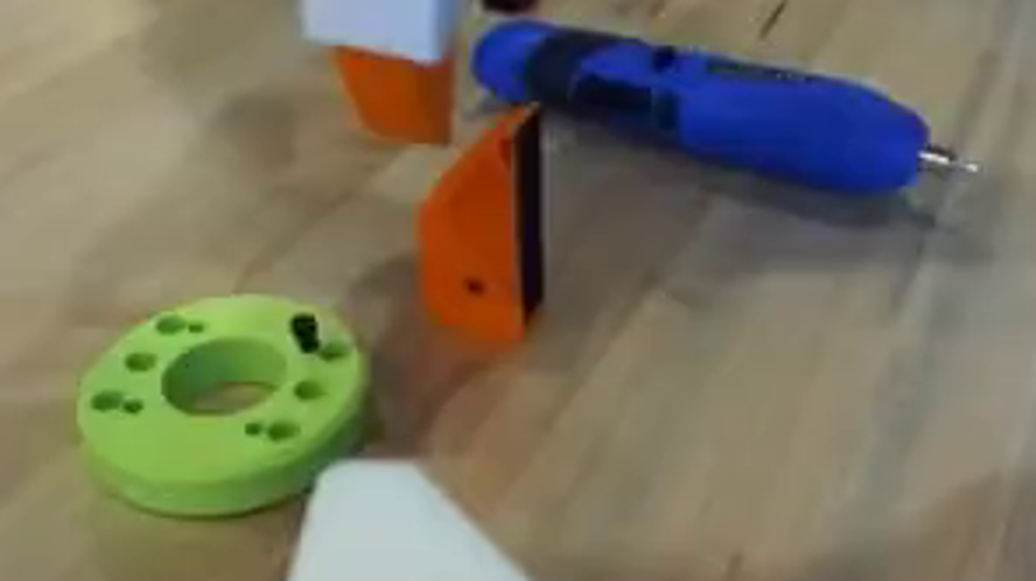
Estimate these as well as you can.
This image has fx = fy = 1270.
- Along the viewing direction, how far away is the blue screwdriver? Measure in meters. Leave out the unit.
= 0.520
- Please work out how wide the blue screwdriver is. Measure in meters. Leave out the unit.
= 0.043
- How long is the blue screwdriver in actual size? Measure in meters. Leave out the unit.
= 0.227
